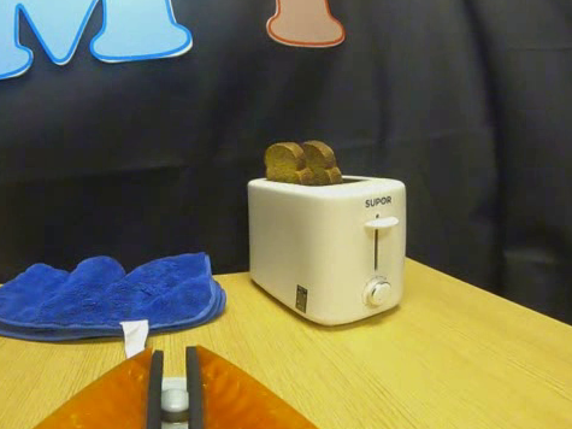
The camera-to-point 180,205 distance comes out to 0.610 m.
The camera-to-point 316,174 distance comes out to 0.492 m.
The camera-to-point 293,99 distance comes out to 0.671 m.
